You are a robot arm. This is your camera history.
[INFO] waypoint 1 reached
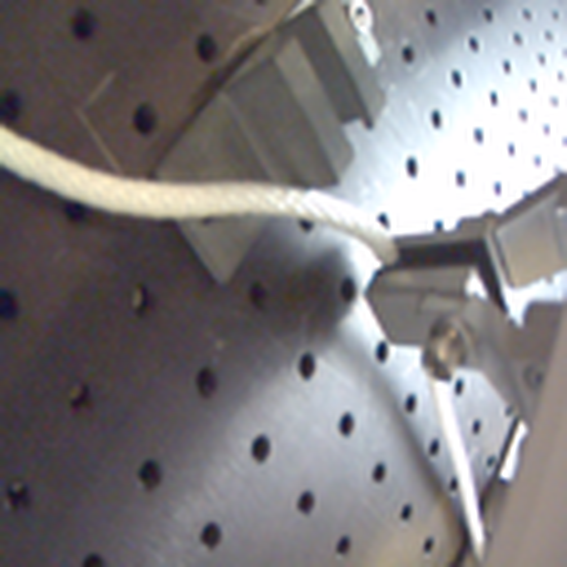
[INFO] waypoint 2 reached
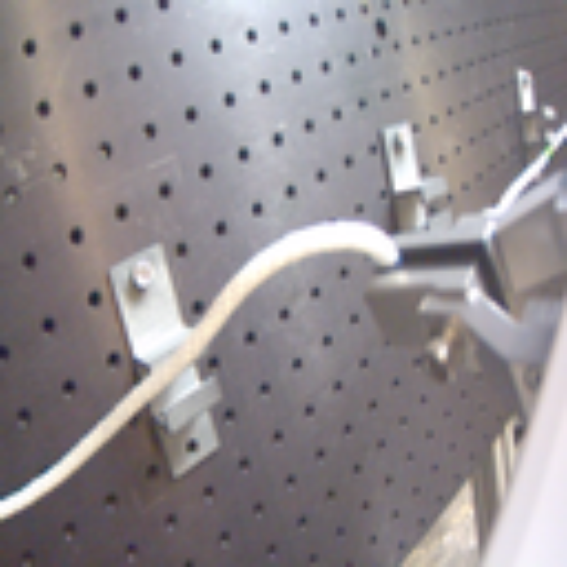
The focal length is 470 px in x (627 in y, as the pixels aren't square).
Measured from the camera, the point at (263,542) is 26.7 centimeters away.
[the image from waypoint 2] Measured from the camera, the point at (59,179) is 20.8 centimeters away.
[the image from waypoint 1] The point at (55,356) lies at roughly 10.1 centimeters from the camera.
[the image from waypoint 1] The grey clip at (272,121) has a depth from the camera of 11.7 centimeters.
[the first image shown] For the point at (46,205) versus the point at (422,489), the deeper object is the point at (422,489).
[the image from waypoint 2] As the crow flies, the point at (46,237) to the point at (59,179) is 2.4 centimeters.
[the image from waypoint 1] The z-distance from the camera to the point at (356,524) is 16.1 centimeters.
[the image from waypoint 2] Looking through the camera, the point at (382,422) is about 32.1 centimeters away.
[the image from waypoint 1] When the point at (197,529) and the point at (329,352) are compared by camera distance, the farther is the point at (329,352).
